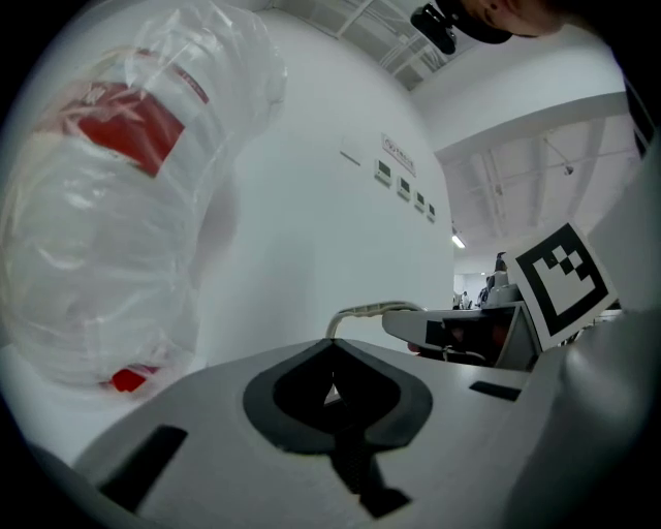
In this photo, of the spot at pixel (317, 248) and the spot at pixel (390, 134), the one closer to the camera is the spot at pixel (317, 248).
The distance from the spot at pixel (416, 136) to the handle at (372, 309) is one hundred twenty-six centimetres.
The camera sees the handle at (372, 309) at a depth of eighteen centimetres.
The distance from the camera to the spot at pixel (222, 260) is twenty-six centimetres.
